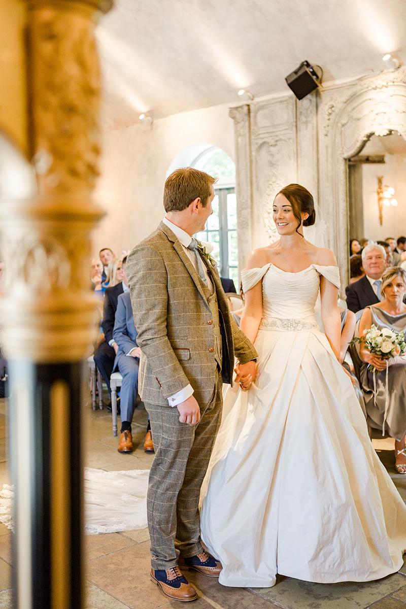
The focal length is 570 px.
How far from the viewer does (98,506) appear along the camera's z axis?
3.51 metres

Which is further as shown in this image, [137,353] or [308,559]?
[137,353]

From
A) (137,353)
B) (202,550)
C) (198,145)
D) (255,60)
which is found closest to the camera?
(202,550)

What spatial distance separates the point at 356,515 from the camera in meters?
2.56

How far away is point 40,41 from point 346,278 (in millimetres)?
7378

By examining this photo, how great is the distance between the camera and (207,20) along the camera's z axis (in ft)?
23.8

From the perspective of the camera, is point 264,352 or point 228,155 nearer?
point 264,352

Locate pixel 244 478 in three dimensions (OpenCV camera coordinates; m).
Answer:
(0.19, 0.81, 2.65)

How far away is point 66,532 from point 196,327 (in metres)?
1.81

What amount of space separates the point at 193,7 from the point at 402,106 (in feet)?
9.43

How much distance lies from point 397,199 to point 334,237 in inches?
42.4

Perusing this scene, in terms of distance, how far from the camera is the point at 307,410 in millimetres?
2693

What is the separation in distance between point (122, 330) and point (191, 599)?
3.05 meters

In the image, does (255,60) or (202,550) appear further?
(255,60)

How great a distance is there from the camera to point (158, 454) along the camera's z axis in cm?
250

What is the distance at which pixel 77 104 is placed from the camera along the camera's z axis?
592mm

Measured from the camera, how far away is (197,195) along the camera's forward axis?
2.46 metres

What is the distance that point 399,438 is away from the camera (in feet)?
13.4

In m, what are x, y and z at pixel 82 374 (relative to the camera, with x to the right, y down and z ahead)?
(-0.14, 0.08, 0.65)

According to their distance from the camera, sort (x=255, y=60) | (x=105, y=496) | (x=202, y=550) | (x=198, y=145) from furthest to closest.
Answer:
1. (x=198, y=145)
2. (x=255, y=60)
3. (x=105, y=496)
4. (x=202, y=550)

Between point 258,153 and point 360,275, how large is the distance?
248 cm

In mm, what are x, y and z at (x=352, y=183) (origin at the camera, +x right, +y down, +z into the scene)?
(1980, -1604, 7562)

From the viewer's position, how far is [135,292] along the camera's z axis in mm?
2377
